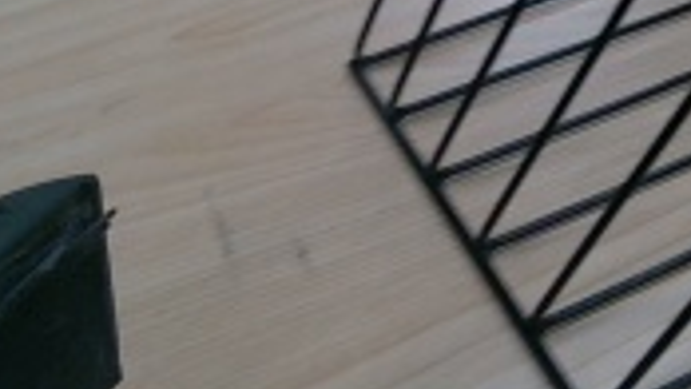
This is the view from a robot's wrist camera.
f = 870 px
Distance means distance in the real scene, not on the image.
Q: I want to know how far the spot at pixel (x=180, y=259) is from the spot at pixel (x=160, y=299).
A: 1.5 centimetres.
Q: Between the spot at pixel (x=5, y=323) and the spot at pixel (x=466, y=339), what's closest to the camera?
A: The spot at pixel (x=5, y=323).
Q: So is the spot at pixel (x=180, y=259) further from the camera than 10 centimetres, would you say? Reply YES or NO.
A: YES.
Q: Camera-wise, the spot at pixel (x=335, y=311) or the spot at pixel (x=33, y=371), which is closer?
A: The spot at pixel (x=33, y=371).
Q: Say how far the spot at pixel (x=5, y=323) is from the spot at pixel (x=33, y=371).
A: 0.7 centimetres.
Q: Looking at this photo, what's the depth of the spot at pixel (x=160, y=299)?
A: 26.7 centimetres.
